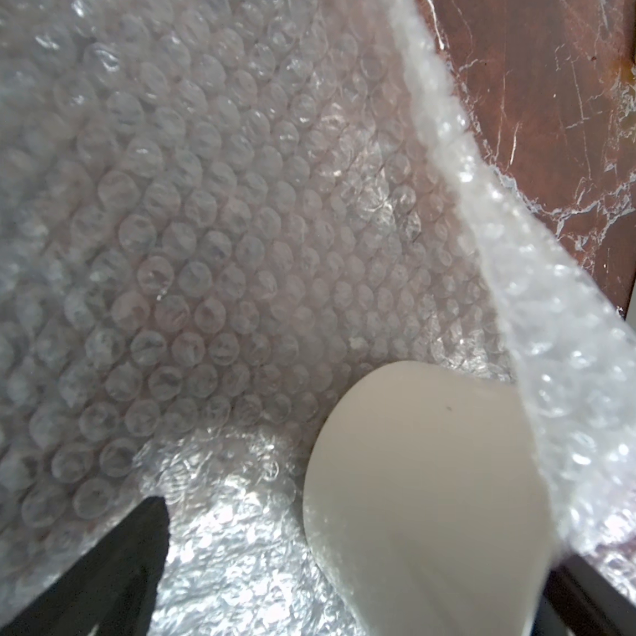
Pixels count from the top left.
For alignment with the bubble wrap at pixel (156, 201), is a rightward move of the end effector required?
no
Would the hand remain short of the bubble wrap at pixel (156, 201) following a 7.1 cm forward move along its axis?
no
Teleop check: in the wrist view, should I jog up or down to line up with the bubble wrap at pixel (156, 201), and how far? Use centimetres.
up 6.4
